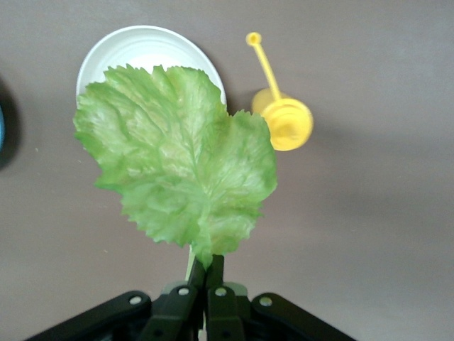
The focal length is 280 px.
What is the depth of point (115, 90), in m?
0.130
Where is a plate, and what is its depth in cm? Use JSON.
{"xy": [139, 46], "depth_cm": 34.5}
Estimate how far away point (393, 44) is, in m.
0.338
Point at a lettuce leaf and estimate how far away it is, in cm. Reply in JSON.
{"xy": [191, 167], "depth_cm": 13.3}
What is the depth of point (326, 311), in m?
0.492
